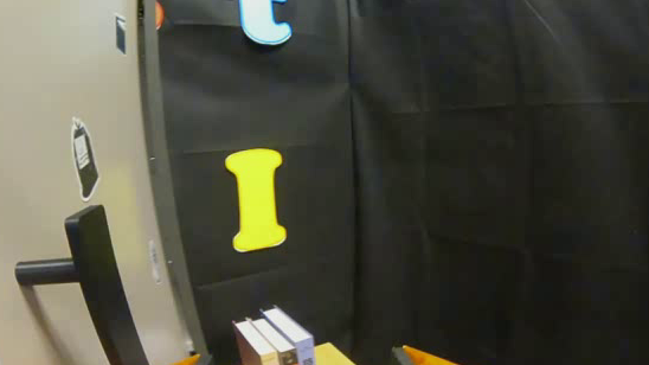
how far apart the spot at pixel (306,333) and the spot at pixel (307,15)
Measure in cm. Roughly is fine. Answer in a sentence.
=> The estimated distance from the spot at pixel (307,15) to the spot at pixel (306,333) is 100 centimetres.
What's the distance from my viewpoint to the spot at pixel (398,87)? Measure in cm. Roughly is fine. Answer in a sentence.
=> Seen from the camera, the spot at pixel (398,87) lies at a depth of 105 centimetres.
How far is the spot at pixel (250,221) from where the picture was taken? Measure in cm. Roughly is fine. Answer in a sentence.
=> The scene depth at the spot at pixel (250,221) is 103 centimetres.
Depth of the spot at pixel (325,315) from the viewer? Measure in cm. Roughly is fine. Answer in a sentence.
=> Looking through the camera, the spot at pixel (325,315) is about 116 centimetres away.
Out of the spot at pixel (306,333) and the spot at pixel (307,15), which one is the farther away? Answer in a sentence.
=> Checking the spot at pixel (306,333) against the spot at pixel (307,15), the farther from the camera turns out to be the spot at pixel (307,15).
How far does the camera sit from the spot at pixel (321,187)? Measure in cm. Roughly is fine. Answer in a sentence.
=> The spot at pixel (321,187) sits 114 centimetres from the camera.
